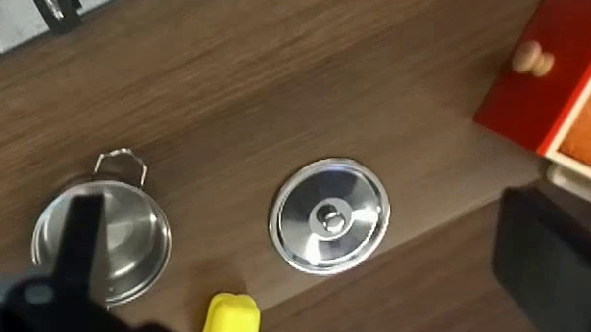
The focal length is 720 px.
Can you tell how far pixel x=335, y=94 is from the camera (centimetres)? Answer: 57.0 centimeters
How much farther from the camera is pixel x=350, y=283 than pixel x=201, y=63 (centimetres)? Answer: 9.8 centimeters
Find the distance between pixel x=335, y=94 and pixel x=124, y=176. (in centimetres) Answer: 17.6 centimeters
What's the depth to pixel x=474, y=85 (centimetres)? Answer: 60.2 centimeters
distance camera pixel x=124, y=176
(in centimetres) Answer: 54.1 centimeters
So how far away from us is pixel x=467, y=325 in this picture (centimetres)? Answer: 67.6 centimeters
Where along the depth axis is pixel x=448, y=165, counting from the camera (centimetres)? Answer: 61.8 centimeters
